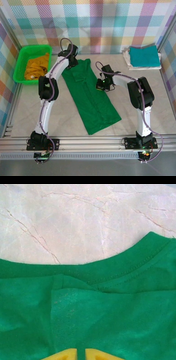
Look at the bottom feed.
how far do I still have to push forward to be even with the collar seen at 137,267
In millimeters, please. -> About 90 mm along the axis.
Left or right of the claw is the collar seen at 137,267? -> Right for the collar seen at 137,267.
